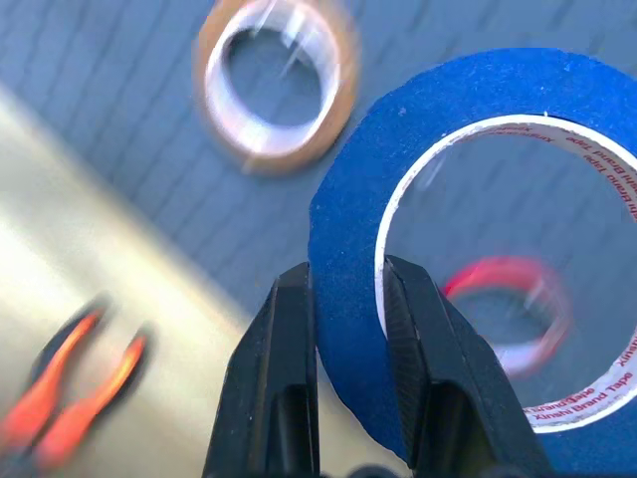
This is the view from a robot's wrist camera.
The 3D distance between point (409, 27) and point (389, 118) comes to 6.0in.
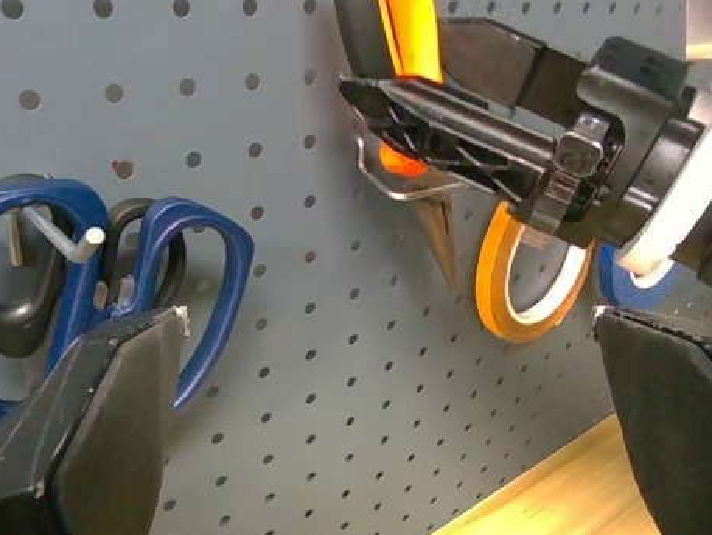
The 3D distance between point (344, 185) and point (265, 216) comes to 1.5in.
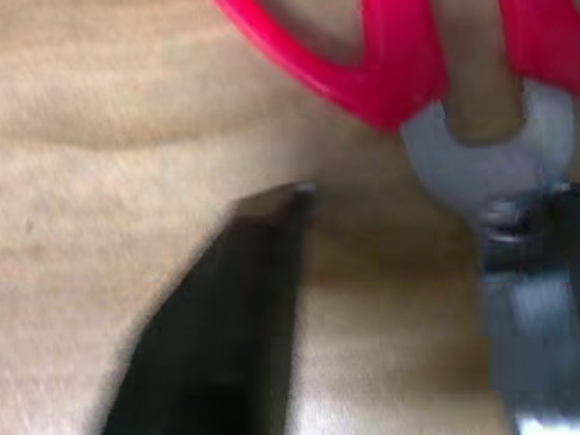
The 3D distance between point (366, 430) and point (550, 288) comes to 1.5in.
